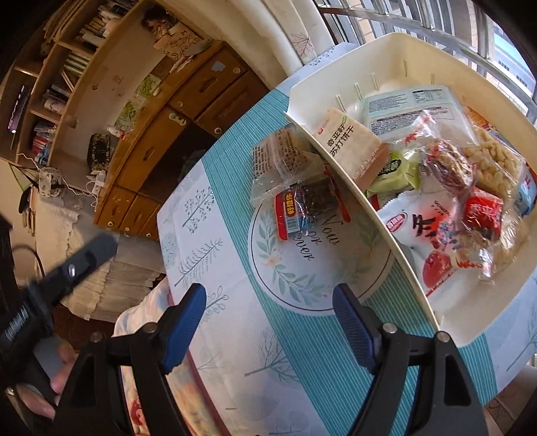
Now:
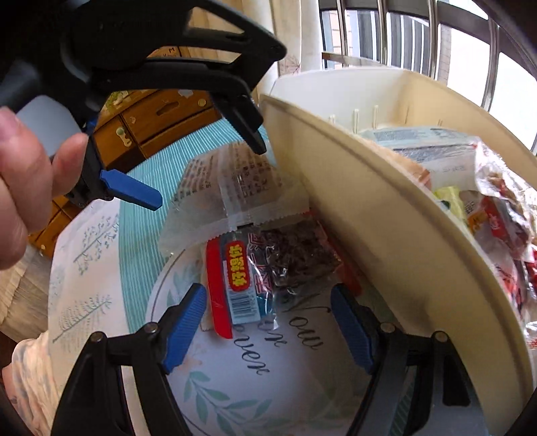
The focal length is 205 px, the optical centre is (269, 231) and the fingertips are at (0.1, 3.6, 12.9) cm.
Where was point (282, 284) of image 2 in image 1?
[310, 212]
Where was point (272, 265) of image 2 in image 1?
[306, 203]
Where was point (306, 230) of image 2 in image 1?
[323, 184]
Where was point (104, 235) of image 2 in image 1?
[204, 203]
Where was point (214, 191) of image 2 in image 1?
[274, 169]
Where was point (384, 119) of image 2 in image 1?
[384, 79]
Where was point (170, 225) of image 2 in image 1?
[254, 192]
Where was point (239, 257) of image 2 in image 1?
[290, 200]
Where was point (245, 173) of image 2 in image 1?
[287, 155]
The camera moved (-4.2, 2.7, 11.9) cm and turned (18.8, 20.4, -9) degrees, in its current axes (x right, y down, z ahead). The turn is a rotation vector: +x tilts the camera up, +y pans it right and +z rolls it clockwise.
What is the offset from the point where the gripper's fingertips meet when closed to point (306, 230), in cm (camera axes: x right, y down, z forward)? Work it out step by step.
In image 1: (323, 184)
Lens distortion: too large to triangulate
Depth ≈ 12.5 cm
Right of the camera = (x - centre x) * depth / focal length = (306 - 269) * 12.5 / 205 = 2.3 cm
Down from the camera = (y - centre y) * depth / focal length = (230 - 231) * 12.5 / 205 = -0.1 cm
From the fingertips = (right, down, depth) - fingertips = (2.3, -0.1, 12.5) - (0.1, 3.6, 12.9) = (2.2, -3.7, -0.4) cm
Between the fingers? no
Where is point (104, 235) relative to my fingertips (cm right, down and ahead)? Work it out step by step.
In image 1: (204, 203)
Lens distortion: too large to triangulate
Depth ≈ 20.0 cm
Right of the camera ≈ -21.2 cm
Down from the camera ≈ 0.6 cm
From the fingertips = (right, down, depth) - fingertips = (-21.2, 0.6, 20.0) - (0.1, 3.6, 12.9) = (-21.3, -3.0, 7.1) cm
Between the fingers? no
